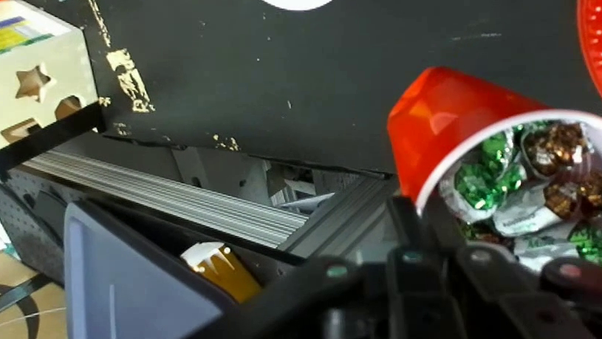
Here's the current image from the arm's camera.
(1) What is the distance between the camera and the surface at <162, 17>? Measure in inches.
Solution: Approx. 21.4 inches
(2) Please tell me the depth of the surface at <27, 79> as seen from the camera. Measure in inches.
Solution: Approx. 25.3 inches
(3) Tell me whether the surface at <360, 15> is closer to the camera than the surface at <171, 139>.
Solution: Yes
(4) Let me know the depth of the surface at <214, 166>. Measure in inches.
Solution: Approx. 24.7 inches
